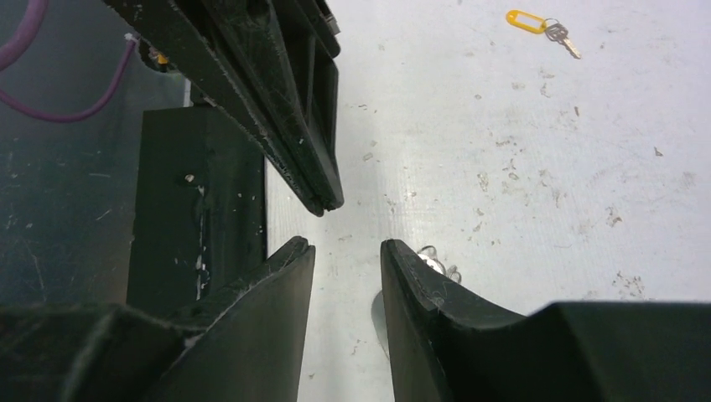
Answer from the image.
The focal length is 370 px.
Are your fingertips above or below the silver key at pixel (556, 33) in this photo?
Below
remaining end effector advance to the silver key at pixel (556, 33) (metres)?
0.350 metres
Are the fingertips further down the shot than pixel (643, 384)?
No
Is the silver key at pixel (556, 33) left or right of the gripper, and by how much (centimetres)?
Right by 24.8 centimetres
